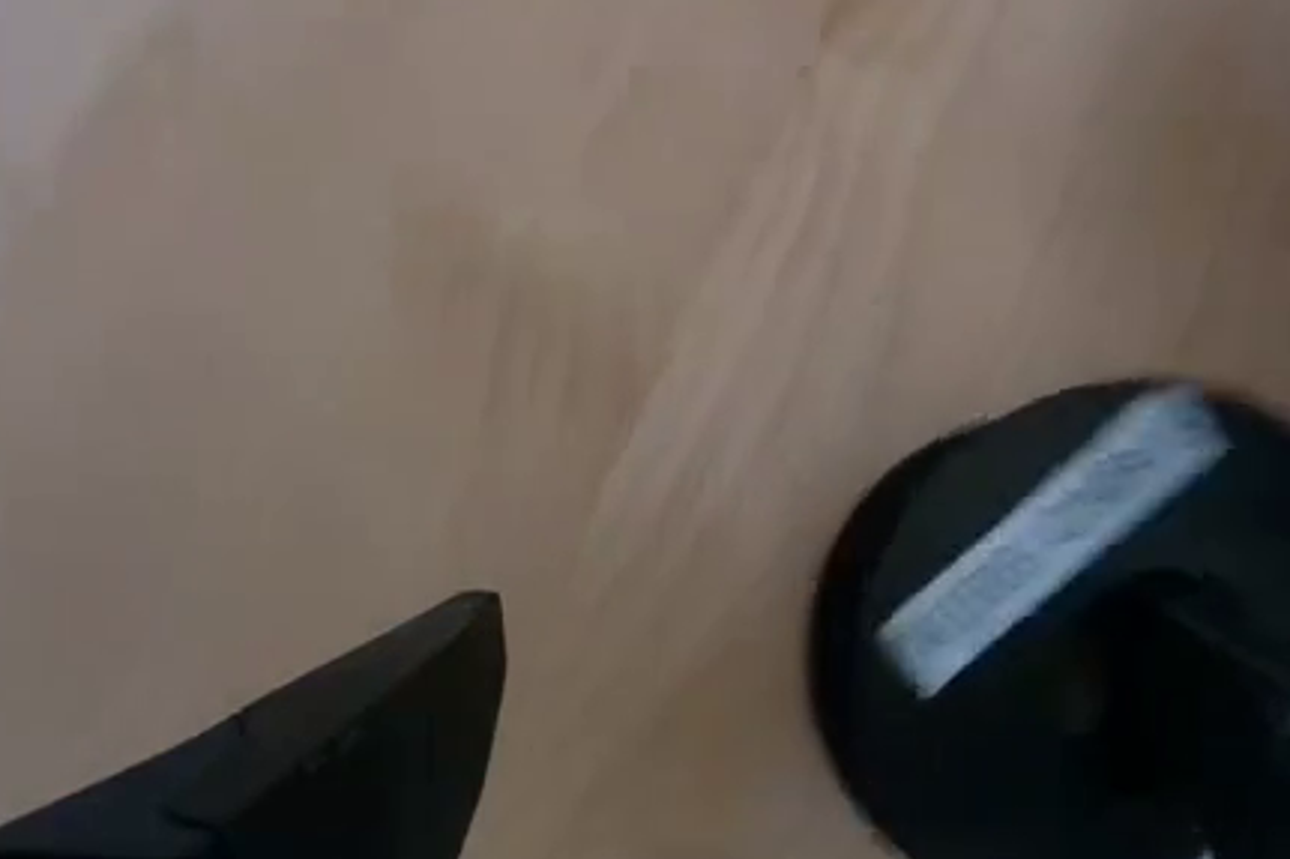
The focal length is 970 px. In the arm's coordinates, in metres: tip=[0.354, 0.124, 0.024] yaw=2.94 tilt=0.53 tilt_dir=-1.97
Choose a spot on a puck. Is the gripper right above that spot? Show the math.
Puck: pixel (1081, 627)
Spot straight below the gripper: (786, 639)
Gap right in the image ≈ 0.027 m
Gap up in the image ≈ 0.001 m
Image right, in the arm's axes = (cos(yaw), sin(yaw)) = (cos(2.94), sin(2.94)) = (-0.980, 0.200)
Image up, in the arm's axes = (-sin(yaw), cos(yaw)) = (-0.200, -0.980)
Move = gap right × image right + gap up × image up = 0.027 × (-0.980, 0.200) + 0.001 × (-0.200, -0.980) = (-0.027, 0.004) m
Goal = tip + move = (0.354, 0.124) + (-0.027, 0.004) = (0.327, 0.128) m
Distance to move = √((-0.027)² + 0.004²) = 0.027 m
Lined up (within 0.02 m)? 0.027 ≥ 0.02, so no
